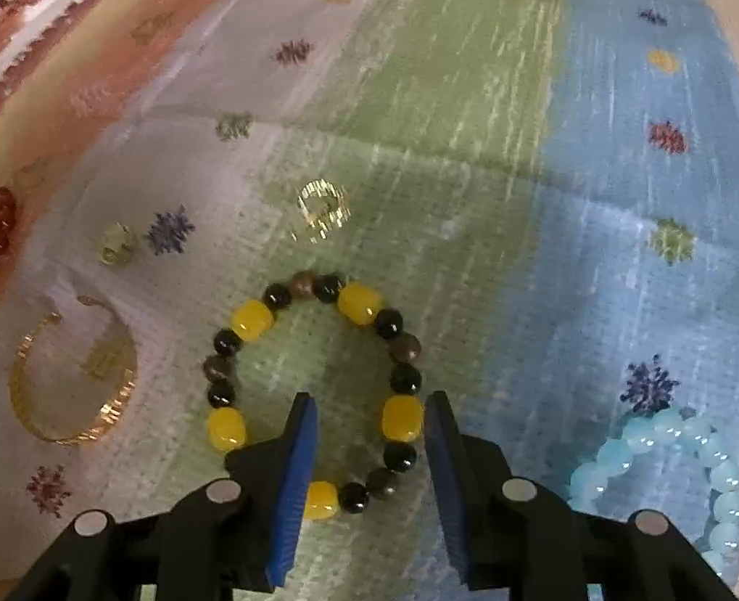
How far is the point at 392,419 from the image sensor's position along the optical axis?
0.130m

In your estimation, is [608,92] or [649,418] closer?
[649,418]

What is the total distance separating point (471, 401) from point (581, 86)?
157 millimetres

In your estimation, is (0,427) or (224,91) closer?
(0,427)

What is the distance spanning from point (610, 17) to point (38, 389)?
36.0 cm

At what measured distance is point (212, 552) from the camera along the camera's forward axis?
62mm

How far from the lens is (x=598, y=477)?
116mm

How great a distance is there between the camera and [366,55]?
199mm

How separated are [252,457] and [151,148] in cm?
17.0

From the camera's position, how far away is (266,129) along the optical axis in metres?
0.186

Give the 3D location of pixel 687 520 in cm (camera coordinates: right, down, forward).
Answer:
(10.4, 7.2, 10.5)

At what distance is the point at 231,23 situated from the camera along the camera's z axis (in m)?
0.230

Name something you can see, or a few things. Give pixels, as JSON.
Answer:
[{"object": "light blue bead bracelet", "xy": [679, 477]}, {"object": "gold ring", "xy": [321, 208]}, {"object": "gold bangle", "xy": [77, 382]}, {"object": "small pale ring", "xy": [117, 246]}]

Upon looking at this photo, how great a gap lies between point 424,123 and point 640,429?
144 millimetres

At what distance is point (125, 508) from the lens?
0.128 metres

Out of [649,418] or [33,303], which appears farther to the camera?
[33,303]

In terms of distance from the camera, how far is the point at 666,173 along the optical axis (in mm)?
155

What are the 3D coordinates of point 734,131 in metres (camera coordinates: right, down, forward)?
(0.189, -0.088, 0.160)
